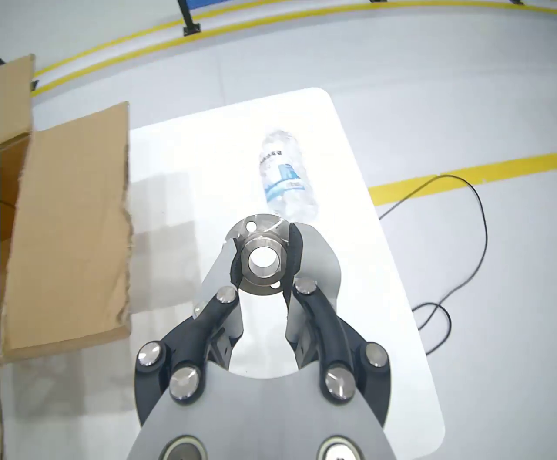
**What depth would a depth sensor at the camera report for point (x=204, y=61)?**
roughly 138.3cm

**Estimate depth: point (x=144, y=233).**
roughly 34.4cm

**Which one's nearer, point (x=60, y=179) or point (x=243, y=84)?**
point (x=60, y=179)

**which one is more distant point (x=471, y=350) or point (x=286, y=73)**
point (x=286, y=73)

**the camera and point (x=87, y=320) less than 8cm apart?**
no

